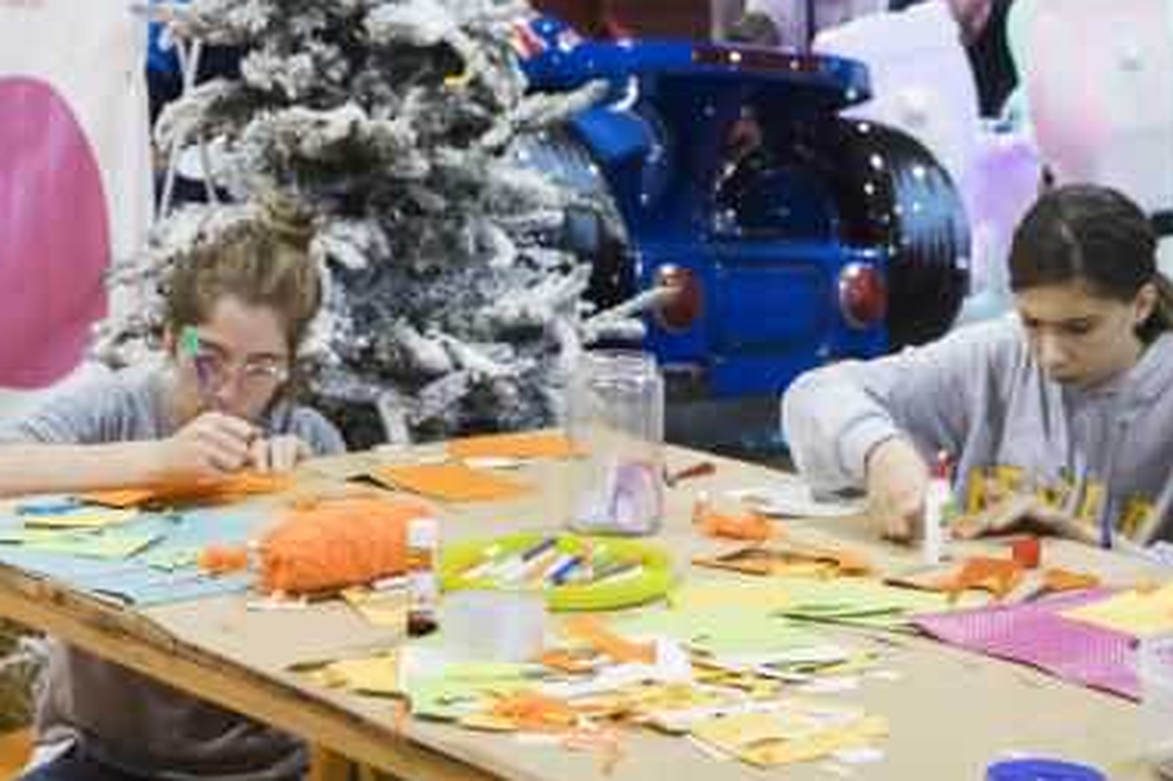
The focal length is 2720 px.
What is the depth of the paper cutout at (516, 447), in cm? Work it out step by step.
Edges: (451, 455), (567, 444)
Actual size ~ 17.9 cm
Apparent size = sqrt((567 - 451)**2 + (455 - 444)**2) = 117 px
Depth = focal length * actual size / apparent size = 2720 * 17.9 / 117 = 416.1 cm
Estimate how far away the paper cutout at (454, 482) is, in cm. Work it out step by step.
Edges: (373, 481), (511, 481)
Actual size ~ 19.7 cm
Apparent size = 511 - 373 = 138 px
Depth = focal length * actual size / apparent size = 2720 * 19.7 / 138 = 388.3 cm
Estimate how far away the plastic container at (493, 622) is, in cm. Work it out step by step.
Edges: (438, 623), (547, 628)
Actual size ~ 11.6 cm
Apparent size = sqrt((547 - 438)**2 + (628 - 623)**2) = 109 px
Depth = focal length * actual size / apparent size = 2720 * 11.6 / 109 = 289.5 cm
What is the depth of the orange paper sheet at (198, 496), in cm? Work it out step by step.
Edges: (87, 506), (299, 481)
Actual size ~ 29.0 cm
Apparent size = sqrt((299 - 87)**2 + (506 - 481)**2) = 213 px
Depth = focal length * actual size / apparent size = 2720 * 29.0 / 213 = 370.3 cm
